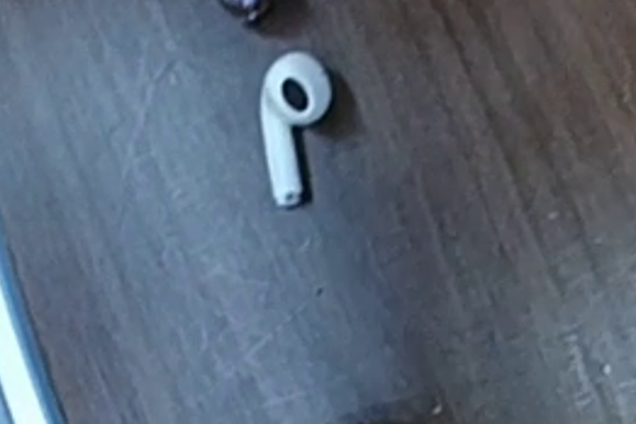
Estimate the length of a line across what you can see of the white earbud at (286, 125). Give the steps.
True size ≈ 2.9 cm
Endpoints: (270, 185), (307, 54)
Size in the image = √((307 − 270)² + (185 − 54)²) = 136 px
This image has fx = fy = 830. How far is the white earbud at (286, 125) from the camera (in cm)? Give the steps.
Distance = focal length × true size ÷ size in the image = 830 × 2.9 ÷ 136 = 17.7 cm
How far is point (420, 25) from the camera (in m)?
0.178
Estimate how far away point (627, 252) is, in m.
0.165
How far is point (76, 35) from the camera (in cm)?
19.3
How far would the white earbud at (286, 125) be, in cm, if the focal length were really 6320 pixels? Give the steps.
Distance = focal length × true size ÷ size in the image = 6320 × 2.9 ÷ 136 = 134.8 cm
